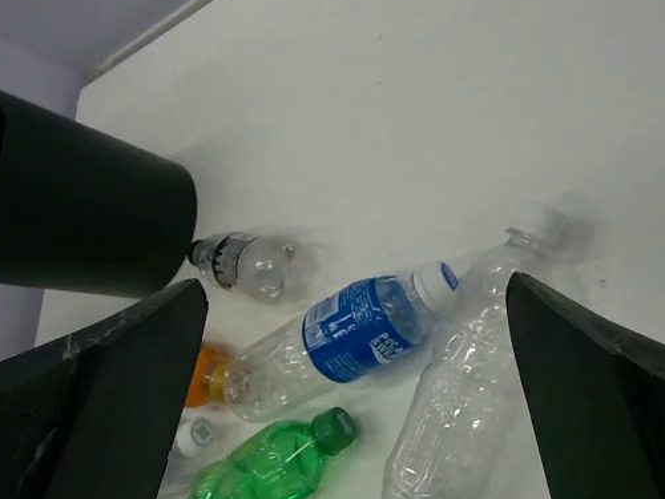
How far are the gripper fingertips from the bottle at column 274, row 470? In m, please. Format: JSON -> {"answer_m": 0.307}
